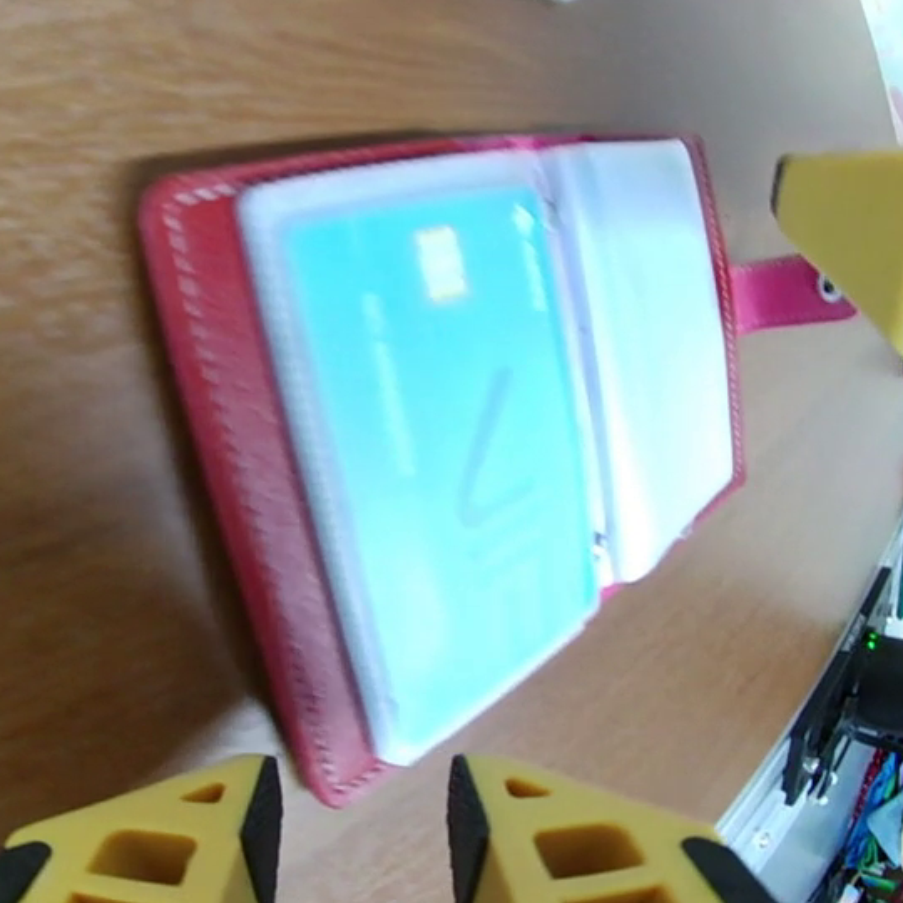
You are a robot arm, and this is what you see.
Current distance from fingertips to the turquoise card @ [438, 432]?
roughly 5.0 centimeters
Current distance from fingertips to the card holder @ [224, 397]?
roughly 5.6 centimeters
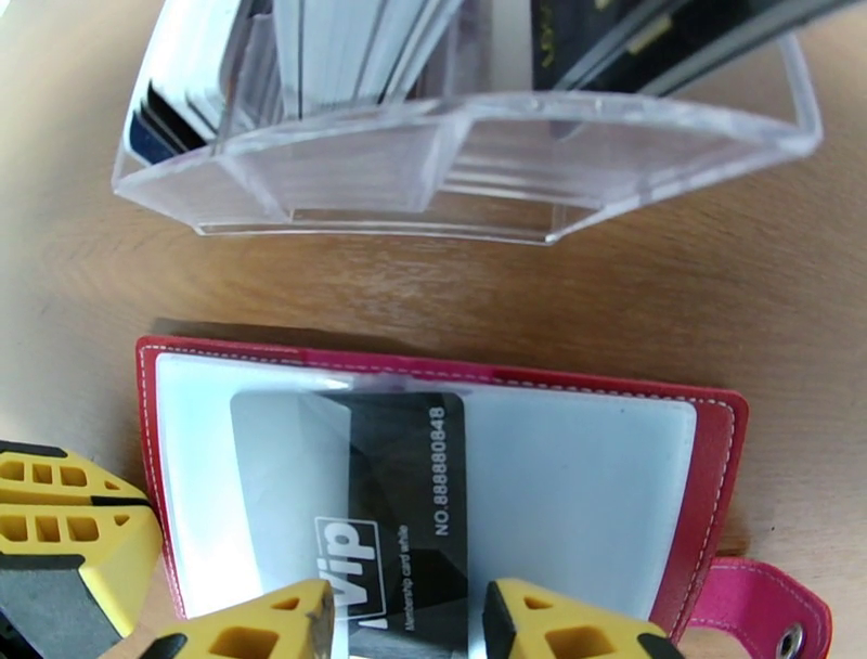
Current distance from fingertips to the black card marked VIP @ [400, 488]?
roughly 2.3 centimeters
